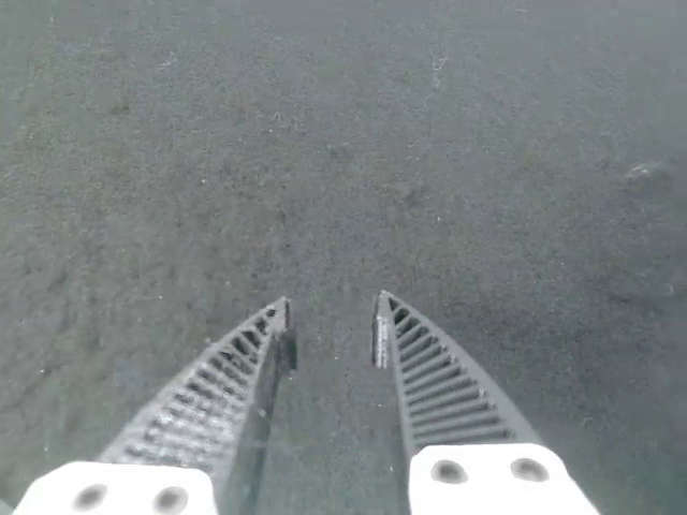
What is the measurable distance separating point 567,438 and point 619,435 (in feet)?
0.06

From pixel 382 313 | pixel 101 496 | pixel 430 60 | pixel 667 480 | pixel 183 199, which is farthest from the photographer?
pixel 430 60

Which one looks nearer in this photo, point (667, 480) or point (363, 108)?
point (667, 480)

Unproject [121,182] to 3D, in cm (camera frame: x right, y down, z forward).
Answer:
(-11.6, -3.7, 26.4)

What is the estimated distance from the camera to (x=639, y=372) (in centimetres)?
19.4

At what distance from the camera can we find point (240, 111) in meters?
0.28

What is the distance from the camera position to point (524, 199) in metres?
0.24

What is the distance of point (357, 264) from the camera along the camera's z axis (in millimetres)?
228

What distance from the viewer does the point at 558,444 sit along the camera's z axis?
18.4cm

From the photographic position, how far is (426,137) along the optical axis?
0.850 ft

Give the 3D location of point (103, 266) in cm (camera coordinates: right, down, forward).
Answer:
(-11.4, 0.8, 23.9)

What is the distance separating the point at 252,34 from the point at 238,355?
261 millimetres

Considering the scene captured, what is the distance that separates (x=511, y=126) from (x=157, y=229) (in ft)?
0.63

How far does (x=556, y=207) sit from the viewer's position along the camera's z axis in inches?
9.13

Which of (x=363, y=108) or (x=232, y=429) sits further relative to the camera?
(x=363, y=108)

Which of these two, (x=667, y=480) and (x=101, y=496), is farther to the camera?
(x=667, y=480)

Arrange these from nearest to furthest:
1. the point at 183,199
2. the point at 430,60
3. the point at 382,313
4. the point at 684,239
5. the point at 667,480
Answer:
the point at 382,313
the point at 667,480
the point at 684,239
the point at 183,199
the point at 430,60

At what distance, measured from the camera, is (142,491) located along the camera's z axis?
0.241ft

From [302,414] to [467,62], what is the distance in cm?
21.4

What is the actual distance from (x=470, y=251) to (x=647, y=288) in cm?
7.5

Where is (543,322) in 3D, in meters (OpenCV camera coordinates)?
(0.087, 0.030, 0.207)

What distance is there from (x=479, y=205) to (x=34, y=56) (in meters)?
0.30

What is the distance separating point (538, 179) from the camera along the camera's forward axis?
0.788 feet
